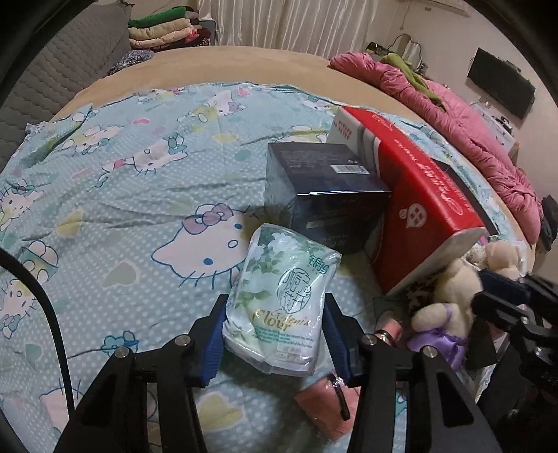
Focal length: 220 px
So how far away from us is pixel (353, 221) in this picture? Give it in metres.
0.148 metres
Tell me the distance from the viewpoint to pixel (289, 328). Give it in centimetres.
9.7 centimetres
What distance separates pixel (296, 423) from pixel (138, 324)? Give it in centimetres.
11.8 centimetres
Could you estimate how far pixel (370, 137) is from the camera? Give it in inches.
6.1 inches
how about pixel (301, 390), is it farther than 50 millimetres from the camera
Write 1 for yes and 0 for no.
1
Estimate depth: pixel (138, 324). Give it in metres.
0.110 metres
